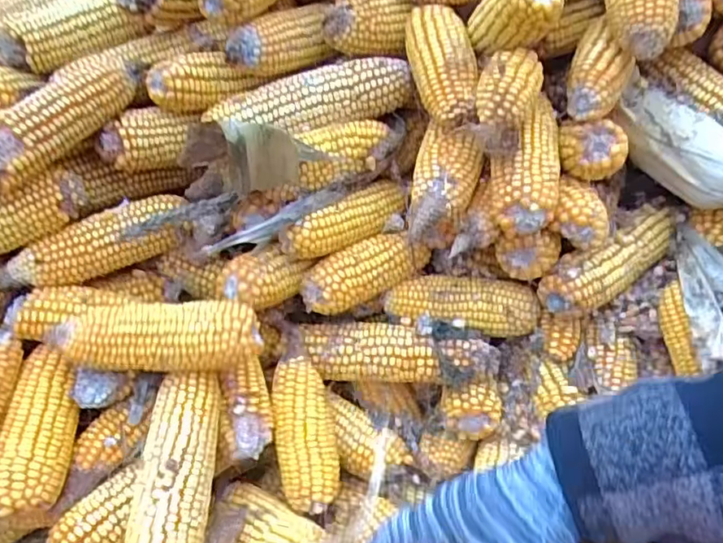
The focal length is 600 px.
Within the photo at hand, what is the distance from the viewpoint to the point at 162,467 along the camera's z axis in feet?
1.438

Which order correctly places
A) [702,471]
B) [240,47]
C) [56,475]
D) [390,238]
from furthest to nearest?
[390,238] > [240,47] > [56,475] > [702,471]

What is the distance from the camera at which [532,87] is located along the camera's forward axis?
1.534 ft

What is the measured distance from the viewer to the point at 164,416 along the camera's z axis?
463 mm

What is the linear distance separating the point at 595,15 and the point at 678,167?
0.160 meters

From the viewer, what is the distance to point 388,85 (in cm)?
52.9

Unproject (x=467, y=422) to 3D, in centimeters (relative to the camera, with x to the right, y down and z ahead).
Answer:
(9.5, 13.6, 54.4)

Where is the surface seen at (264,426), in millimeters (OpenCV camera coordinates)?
(-82, 131, 510)

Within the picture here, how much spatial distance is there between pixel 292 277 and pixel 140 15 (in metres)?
0.254

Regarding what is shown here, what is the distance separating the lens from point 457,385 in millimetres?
536

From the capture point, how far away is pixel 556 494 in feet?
0.956

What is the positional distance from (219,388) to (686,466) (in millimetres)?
347

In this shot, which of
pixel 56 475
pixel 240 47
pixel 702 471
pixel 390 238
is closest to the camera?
pixel 702 471

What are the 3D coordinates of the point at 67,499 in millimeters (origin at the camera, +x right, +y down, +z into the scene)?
(-227, 175, 465)

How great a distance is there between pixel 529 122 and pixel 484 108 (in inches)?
1.58

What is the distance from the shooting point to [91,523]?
0.456 meters

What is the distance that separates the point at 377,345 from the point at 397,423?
89 millimetres

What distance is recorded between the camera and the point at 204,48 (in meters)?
0.532

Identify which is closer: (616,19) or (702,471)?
(702,471)

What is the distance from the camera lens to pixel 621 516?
0.286 metres

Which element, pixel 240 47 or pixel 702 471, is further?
pixel 240 47

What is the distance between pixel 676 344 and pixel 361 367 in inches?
10.62

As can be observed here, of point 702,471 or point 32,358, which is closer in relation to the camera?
point 702,471
